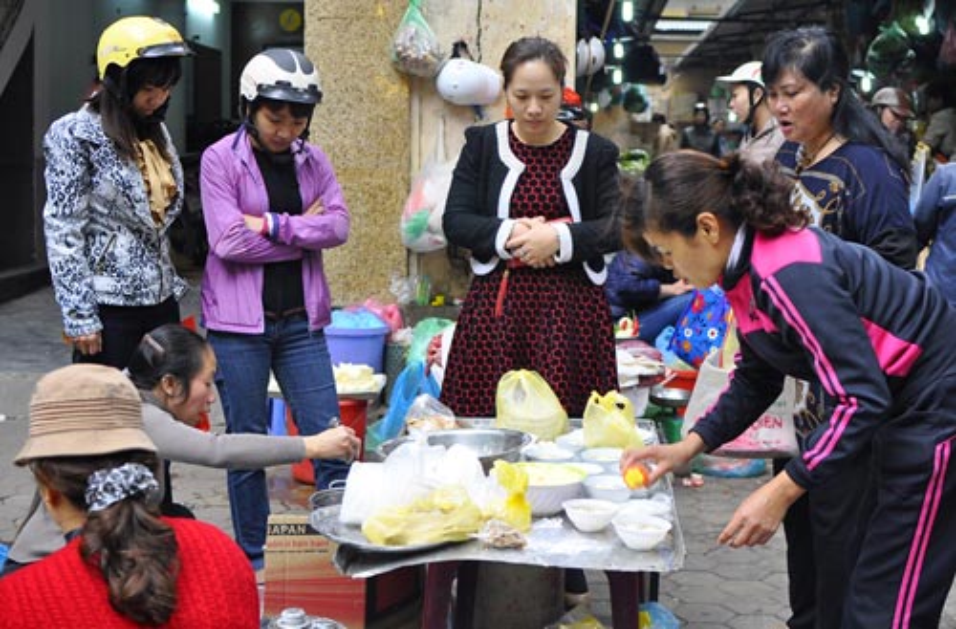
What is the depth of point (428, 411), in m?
3.857
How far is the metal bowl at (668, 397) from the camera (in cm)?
596.9
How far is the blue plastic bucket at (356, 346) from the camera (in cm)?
639.1
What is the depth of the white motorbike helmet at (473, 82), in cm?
666.4
